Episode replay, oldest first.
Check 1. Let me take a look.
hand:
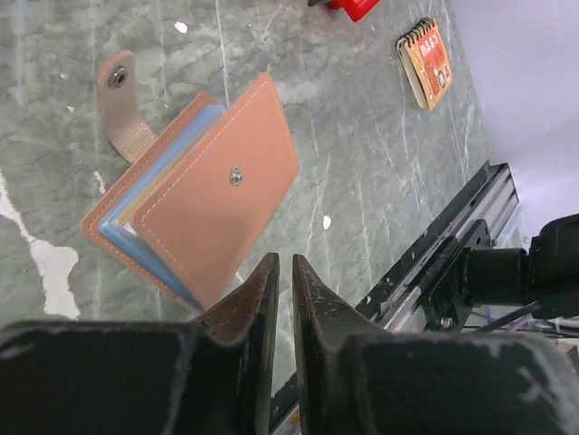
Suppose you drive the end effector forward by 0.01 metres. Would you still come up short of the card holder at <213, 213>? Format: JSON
{"answer": true}
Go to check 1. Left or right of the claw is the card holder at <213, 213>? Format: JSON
{"answer": "left"}
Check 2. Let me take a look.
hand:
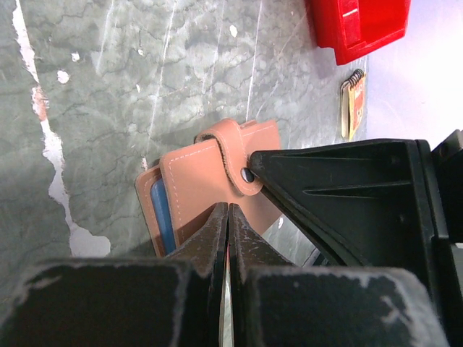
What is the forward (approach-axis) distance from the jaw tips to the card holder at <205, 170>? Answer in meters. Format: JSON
{"answer_m": 0.009}
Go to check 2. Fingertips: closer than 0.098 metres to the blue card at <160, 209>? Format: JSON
{"answer": true}
